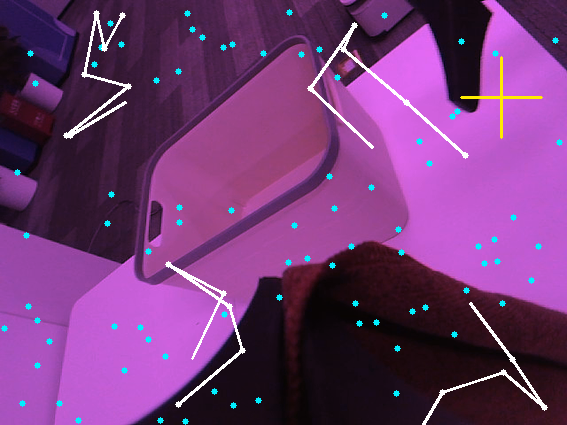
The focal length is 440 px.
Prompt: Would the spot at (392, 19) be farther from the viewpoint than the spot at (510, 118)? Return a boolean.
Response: true

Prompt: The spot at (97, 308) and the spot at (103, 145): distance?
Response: distance from the spot at (97, 308) to the spot at (103, 145) is roughly 289.2 cm

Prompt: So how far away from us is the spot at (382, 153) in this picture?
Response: The z-distance from the camera to the spot at (382, 153) is 62.3 cm.

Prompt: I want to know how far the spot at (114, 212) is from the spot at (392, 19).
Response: The estimated distance from the spot at (392, 19) to the spot at (114, 212) is 216.7 cm.

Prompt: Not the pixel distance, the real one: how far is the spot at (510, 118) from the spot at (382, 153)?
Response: The vector from the spot at (510, 118) to the spot at (382, 153) has a length of 16.5 cm.

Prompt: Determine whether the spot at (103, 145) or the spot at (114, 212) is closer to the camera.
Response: Of the spot at (103, 145) and the spot at (114, 212), the lower depth value goes to the spot at (114, 212).

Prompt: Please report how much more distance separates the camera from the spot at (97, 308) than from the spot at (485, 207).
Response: How much farther the spot at (97, 308) is than the spot at (485, 207) from the camera: 54.3 cm.

